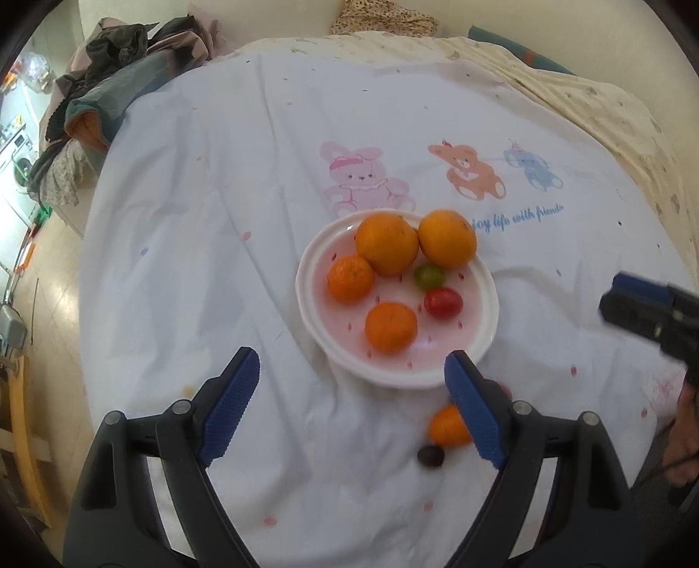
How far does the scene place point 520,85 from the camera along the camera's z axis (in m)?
0.576

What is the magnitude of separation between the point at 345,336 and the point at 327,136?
12.01 inches

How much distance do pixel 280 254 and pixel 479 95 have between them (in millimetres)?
671

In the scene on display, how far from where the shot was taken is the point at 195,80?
15.91 inches

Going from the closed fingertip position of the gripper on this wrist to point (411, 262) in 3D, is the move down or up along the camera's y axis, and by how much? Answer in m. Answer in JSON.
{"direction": "up", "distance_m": 0.052}

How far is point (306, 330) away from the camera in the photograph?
228 millimetres

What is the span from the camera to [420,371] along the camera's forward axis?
0.689 ft

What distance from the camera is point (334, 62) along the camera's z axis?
0.573 meters

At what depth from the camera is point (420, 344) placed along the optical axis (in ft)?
0.780

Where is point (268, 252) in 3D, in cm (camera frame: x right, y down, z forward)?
(-8.5, -2.8, 26.6)

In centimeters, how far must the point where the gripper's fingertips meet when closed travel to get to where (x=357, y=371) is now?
7.2

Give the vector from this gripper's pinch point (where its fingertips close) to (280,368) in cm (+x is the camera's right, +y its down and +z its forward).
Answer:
(-5.8, 3.8, 7.7)

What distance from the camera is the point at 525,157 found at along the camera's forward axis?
1.300 feet

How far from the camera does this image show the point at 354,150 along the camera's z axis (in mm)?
363

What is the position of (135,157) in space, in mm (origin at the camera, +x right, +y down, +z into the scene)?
(-295, -167, 251)

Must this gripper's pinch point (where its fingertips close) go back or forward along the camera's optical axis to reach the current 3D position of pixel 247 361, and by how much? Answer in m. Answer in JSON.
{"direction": "back", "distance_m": 0.030}

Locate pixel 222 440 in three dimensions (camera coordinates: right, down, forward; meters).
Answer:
(-0.042, 0.052, 0.069)

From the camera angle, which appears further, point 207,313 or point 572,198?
point 572,198

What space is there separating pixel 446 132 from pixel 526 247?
0.253 meters

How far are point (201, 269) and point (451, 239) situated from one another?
24.4 centimetres

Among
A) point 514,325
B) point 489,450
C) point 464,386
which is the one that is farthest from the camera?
point 514,325

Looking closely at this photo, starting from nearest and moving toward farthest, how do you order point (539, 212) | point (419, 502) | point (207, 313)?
point (419, 502), point (207, 313), point (539, 212)

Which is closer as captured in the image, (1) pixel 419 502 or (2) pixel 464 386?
(2) pixel 464 386

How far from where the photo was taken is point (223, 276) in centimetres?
24.1

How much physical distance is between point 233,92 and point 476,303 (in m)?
0.562

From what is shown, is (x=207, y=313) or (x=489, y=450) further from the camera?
(x=207, y=313)

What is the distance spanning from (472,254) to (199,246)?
283 mm
